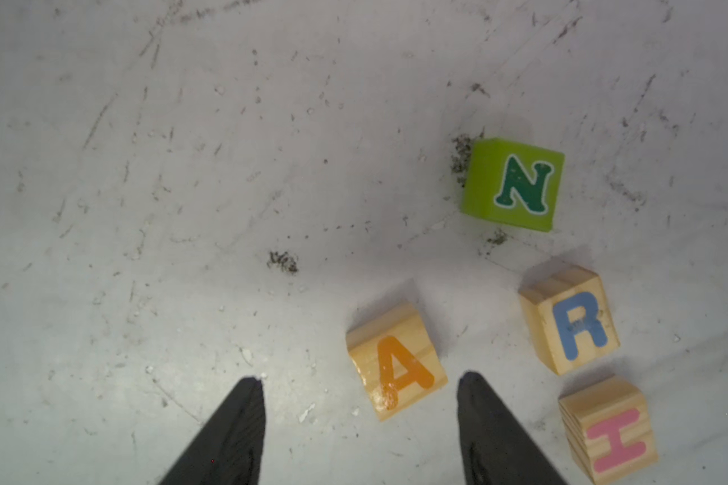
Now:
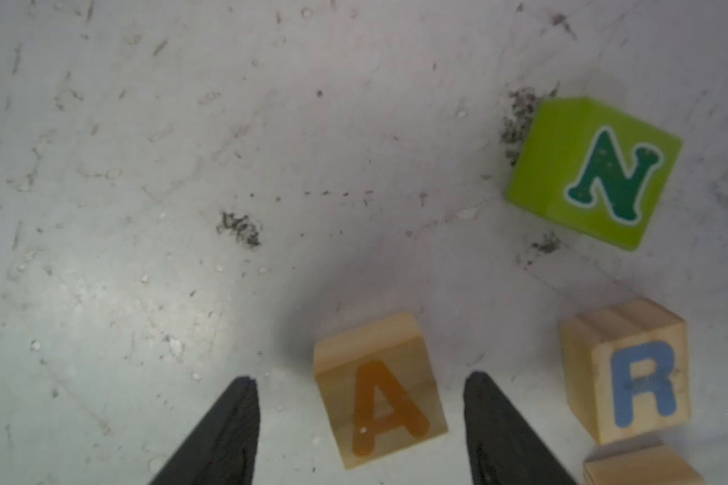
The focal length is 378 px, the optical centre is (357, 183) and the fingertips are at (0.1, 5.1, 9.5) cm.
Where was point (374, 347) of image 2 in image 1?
[387, 327]
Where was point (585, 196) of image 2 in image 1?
[507, 201]
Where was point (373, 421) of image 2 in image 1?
[394, 381]
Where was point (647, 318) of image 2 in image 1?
[574, 278]
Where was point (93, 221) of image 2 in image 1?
[183, 272]
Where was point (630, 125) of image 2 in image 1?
[527, 150]
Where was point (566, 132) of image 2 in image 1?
[488, 161]
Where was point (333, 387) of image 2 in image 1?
[363, 360]
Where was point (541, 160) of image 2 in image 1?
[478, 181]
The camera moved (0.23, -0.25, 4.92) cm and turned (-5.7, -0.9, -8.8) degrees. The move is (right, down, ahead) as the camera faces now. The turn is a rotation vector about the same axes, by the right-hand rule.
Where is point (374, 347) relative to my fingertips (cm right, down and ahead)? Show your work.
Same point in image 1: (387, 327)
Lens distortion: small
Corrected for the turn = (387, 327) rotated by (5.7, 0.9, 8.8) degrees = (373, 289)
Parallax in y = 289 - 347 = -58 px
Pixels from centre = 289 - 183 = 106 px
Depth = (focal length * move down - pixels from centre * move ahead) / parallax = (378 * (-0.25) - 106 * 4.92) / (-58) = (-94.5 - 521.52) / (-58) = -616.02 / (-58) = 10.6 cm
Right of the camera: about 0.5 cm
Down from the camera: about 4.3 cm
From the fingertips = (right, down, depth) - fingertips = (0.5, 4.3, 10.6) - (0.1, 5.1, 9.5) = (0.4, -0.8, 1.1) cm
Between the fingers? maybe
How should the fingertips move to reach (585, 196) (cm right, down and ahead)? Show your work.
Same point in image 1: (507, 201)
Lens distortion: small
Corrected for the turn = (507, 201) rotated by (5.7, 0.9, 8.8) degrees = (512, 187)
Parallax in x = 512 - 585 = -73 px
Pixels from centre = 512 - 357 = 155 px
Depth = (focal length * move right - pixels from centre * move ahead) / parallax = (378 * 0.23 - 155 * 4.92) / (-73) = (86.94 - 762.6) / (-73) = -675.66 / (-73) = 9.3 cm
Right of the camera = (x - centre x) * depth / focal length = (585 - 357) * 9.3 / 378 = 5.6 cm
Down from the camera = (y - centre y) * depth / focal length = (196 - 183) * 9.3 / 378 = 0.3 cm
From the fingertips = (right, down, depth) - fingertips = (5.6, 0.3, 9.3) - (0.1, 5.1, 9.5) = (5.5, -4.8, -0.2) cm
Between the fingers? no
